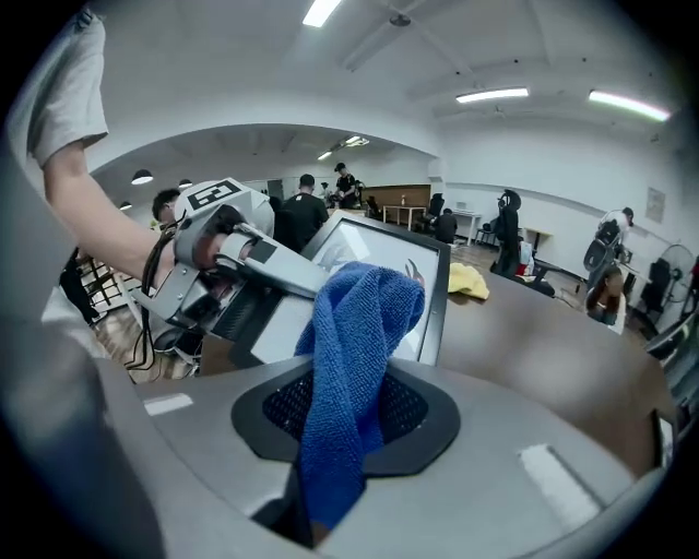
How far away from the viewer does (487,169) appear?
2.710 metres

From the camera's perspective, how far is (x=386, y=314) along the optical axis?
0.296 feet

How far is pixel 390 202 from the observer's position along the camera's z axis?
5249 mm

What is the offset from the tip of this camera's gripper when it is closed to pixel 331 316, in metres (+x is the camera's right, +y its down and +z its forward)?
(-0.003, -0.030, -0.019)

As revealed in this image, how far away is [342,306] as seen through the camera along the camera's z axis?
0.087m

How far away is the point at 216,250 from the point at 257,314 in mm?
67

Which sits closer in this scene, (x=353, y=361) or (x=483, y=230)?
(x=353, y=361)

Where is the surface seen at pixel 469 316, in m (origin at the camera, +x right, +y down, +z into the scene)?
(0.252, 0.088, 0.299)

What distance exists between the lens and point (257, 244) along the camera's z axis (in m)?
0.122

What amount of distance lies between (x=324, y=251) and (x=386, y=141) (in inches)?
155.24

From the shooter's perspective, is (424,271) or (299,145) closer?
(424,271)

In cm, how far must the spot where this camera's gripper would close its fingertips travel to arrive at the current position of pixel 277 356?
5.0

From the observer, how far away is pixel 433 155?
11.384ft

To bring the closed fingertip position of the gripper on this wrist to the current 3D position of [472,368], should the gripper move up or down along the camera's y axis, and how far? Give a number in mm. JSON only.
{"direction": "down", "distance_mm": 89}

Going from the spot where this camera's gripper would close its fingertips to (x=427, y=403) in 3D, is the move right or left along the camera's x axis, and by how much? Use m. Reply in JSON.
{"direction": "right", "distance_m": 0.038}

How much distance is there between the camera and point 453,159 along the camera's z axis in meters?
3.275

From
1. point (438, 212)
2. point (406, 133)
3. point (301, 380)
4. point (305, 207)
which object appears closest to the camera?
point (301, 380)

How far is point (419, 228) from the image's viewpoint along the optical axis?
4.388m

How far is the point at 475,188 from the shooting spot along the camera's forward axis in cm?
310.2

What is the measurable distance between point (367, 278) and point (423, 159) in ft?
17.810

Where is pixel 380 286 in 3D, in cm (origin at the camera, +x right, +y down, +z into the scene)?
(1.8, 0.7, 9.5)

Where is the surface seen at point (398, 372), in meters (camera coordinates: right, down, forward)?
(0.025, 0.051, 0.076)

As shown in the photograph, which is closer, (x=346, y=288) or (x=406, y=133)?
(x=346, y=288)

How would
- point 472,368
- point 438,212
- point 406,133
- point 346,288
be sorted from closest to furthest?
point 346,288 → point 472,368 → point 406,133 → point 438,212

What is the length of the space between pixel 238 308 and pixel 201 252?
2.41 inches

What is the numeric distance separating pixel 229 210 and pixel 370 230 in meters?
0.146

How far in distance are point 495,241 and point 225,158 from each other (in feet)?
24.871
